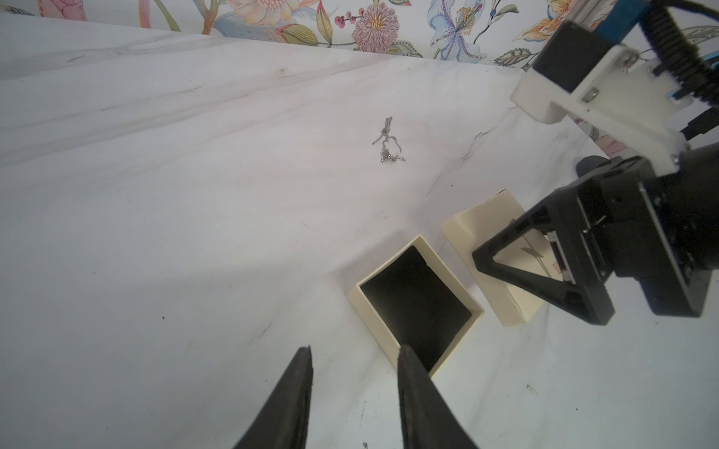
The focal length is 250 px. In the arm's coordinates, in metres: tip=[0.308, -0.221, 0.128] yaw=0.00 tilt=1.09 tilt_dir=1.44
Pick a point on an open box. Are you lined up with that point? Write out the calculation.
Open box: pixel (416, 303)
Where the gripper would land if it went straight down: (317, 383)
Offset right in the image ≈ 0.080 m
Offset up in the image ≈ 0.056 m
Image right, in the arm's axes = (cos(yaw), sin(yaw)) = (cos(0.00), sin(0.00)) = (1.000, 0.000)
Image up, in the arm's axes = (-sin(yaw), cos(yaw)) = (0.000, 1.000)
Move = offset right · image right + offset up · image up = 0.080 · (1.000, 0.000) + 0.056 · (0.000, 1.000) = (0.080, 0.056) m
New position = tip + move = (0.308, -0.221) + (0.080, 0.056) = (0.388, -0.165) m
Length of the move = √(0.080² + 0.056²) = 0.098 m
Lined up (within 0.02 m)? 0.098 ≥ 0.02, so no
